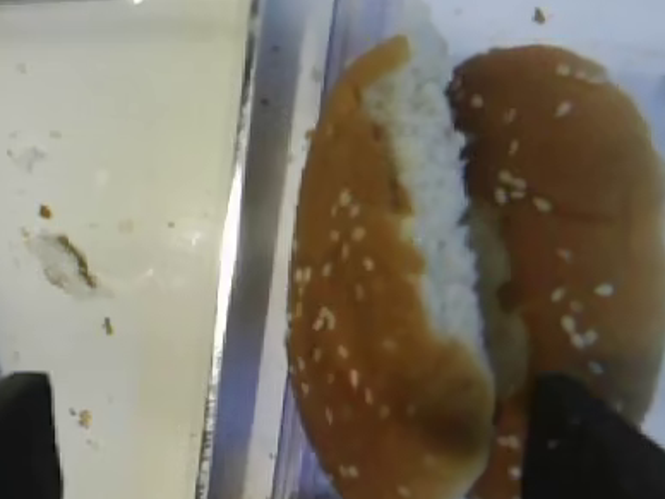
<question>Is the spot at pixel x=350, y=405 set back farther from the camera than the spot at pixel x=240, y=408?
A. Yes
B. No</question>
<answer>B.</answer>
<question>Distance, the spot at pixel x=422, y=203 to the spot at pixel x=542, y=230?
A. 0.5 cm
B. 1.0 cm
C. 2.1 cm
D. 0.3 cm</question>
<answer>C.</answer>
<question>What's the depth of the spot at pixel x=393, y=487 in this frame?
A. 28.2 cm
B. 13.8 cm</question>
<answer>B.</answer>
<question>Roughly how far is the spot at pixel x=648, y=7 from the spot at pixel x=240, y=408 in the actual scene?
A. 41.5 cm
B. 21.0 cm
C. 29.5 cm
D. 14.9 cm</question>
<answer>D.</answer>
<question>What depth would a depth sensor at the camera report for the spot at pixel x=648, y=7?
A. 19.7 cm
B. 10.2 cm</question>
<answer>A.</answer>
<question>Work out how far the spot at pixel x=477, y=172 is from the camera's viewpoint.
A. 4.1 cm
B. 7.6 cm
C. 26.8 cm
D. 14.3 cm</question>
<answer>D.</answer>
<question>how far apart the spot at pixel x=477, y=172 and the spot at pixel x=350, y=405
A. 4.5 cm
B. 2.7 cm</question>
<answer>A.</answer>
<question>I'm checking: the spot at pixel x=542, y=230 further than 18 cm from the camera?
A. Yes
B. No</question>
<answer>B.</answer>
